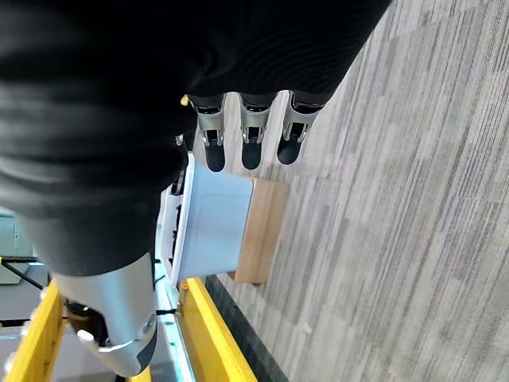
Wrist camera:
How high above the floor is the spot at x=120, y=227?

approximately 642 millimetres

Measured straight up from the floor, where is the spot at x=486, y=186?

approximately 0 millimetres

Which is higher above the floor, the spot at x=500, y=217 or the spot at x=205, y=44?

the spot at x=205, y=44

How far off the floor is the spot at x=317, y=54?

approximately 597 millimetres

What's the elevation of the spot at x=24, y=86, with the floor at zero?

approximately 660 millimetres

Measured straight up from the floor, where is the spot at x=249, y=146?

approximately 563 millimetres

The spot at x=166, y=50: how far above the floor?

approximately 638 millimetres

